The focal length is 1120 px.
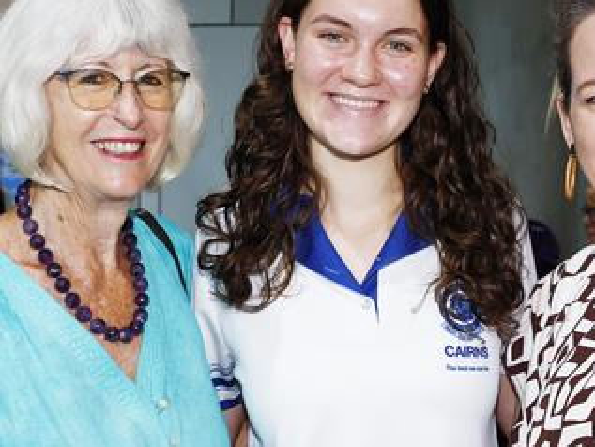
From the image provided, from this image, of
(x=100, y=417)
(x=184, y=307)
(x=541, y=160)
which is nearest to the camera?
(x=100, y=417)

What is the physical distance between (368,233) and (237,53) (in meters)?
4.58

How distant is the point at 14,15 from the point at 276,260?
66 centimetres

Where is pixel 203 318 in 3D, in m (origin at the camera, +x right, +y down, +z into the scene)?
(-0.18, 0.18, 2.16)

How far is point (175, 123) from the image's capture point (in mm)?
1988

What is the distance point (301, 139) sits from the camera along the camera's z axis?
2.32 metres

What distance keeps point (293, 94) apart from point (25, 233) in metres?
0.67

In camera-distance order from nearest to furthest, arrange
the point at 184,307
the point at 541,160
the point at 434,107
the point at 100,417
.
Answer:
the point at 100,417 < the point at 184,307 < the point at 434,107 < the point at 541,160

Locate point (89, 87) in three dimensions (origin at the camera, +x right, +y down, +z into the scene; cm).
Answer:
(-33, -22, 180)

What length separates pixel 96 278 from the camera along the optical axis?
1.90 meters

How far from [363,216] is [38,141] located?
0.70 metres

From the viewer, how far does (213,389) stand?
1.96 m

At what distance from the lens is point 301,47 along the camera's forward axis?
220 centimetres

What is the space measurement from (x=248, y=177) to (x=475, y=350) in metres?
0.60

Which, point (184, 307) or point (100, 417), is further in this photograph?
point (184, 307)

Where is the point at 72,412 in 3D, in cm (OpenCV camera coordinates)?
(-33, 28, 168)

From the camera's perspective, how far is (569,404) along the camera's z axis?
1781 mm

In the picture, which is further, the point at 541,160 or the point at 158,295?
the point at 541,160

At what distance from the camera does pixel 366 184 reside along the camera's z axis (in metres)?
2.26

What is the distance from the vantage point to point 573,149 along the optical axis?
1959mm

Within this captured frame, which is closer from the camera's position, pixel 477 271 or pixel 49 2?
pixel 49 2

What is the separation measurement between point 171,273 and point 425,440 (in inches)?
21.9

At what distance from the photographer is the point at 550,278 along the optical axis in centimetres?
212
